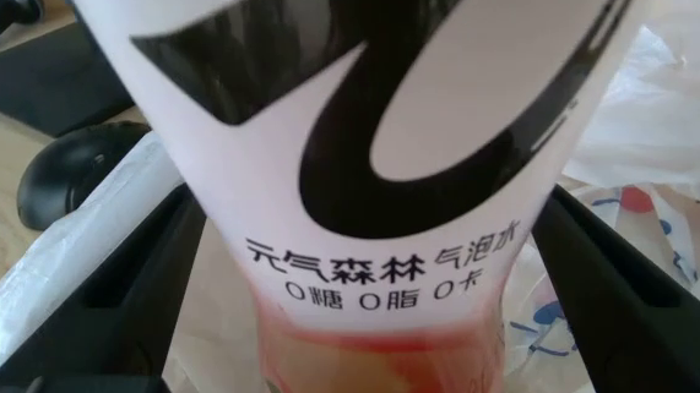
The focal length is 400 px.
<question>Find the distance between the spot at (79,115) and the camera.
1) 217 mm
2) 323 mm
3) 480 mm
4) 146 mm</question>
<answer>2</answer>
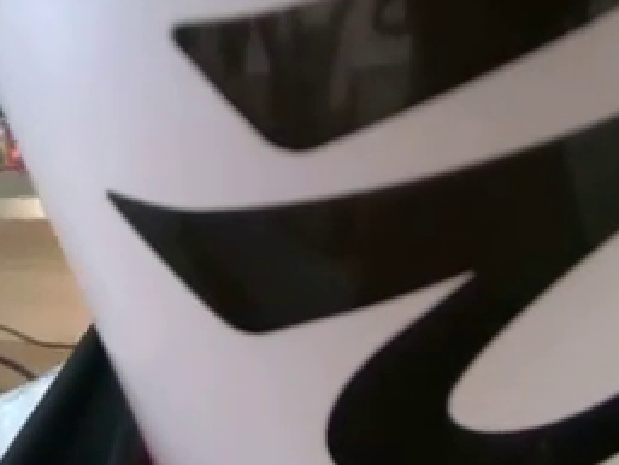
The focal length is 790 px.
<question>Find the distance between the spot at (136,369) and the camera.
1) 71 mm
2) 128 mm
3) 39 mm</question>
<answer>1</answer>
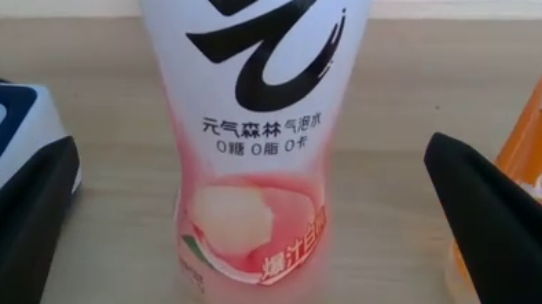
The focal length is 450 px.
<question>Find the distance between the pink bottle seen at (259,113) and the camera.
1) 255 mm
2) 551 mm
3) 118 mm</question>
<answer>3</answer>
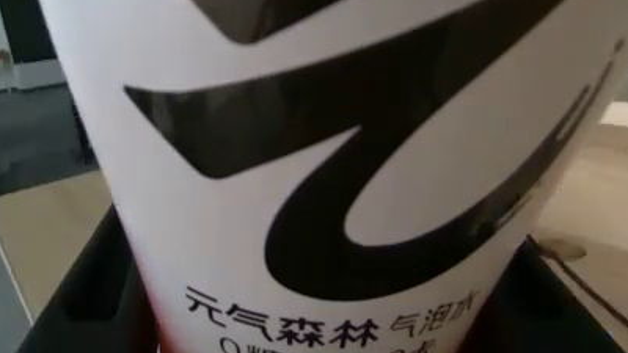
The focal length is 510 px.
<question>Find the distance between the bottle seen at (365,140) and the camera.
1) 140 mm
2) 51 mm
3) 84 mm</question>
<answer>2</answer>
